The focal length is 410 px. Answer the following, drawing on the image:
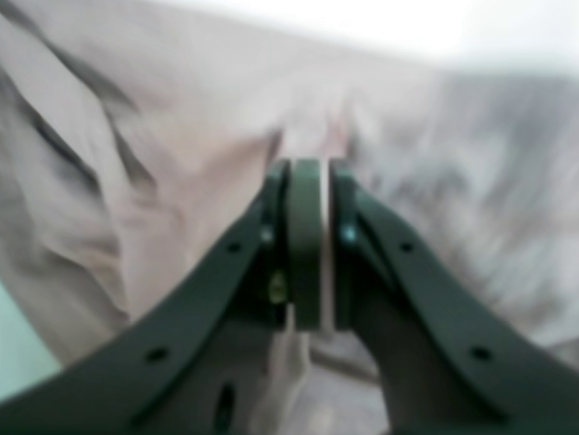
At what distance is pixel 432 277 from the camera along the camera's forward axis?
0.073 meters

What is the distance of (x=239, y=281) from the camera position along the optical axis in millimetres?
75

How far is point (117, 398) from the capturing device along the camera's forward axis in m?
0.051

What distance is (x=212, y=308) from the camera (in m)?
0.068

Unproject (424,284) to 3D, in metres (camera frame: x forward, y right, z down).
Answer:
(0.071, 0.024, 0.012)

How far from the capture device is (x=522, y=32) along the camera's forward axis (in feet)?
0.549

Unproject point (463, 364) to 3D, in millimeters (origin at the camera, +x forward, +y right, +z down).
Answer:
(53, 23, 20)

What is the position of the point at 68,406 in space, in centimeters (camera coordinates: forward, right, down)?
(5.0, -2.6, 2.2)

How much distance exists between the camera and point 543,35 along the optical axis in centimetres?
16.5

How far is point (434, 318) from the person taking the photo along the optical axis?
2.44 inches

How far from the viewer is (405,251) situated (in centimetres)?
8.3

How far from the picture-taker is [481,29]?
172mm
